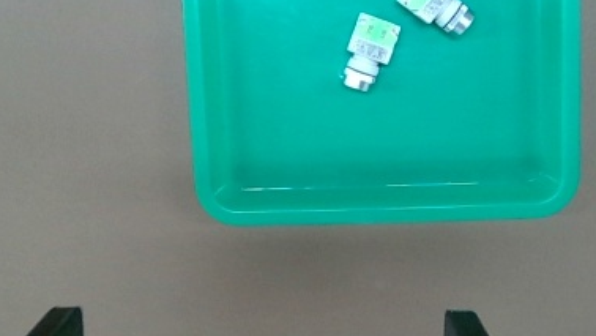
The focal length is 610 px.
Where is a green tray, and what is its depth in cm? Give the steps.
Location: (465, 128)
Opposite edges: (188, 76), (578, 58)
Size in the image = √((578 - 188)² + (76 - 58)²) = 390 px
Actual size ≈ 33.2 cm
Depth = focal length × actual size / size in the image = 610 × 33.2 / 390 = 51.9 cm
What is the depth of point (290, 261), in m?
0.583
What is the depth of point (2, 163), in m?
0.588
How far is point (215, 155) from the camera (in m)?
0.541
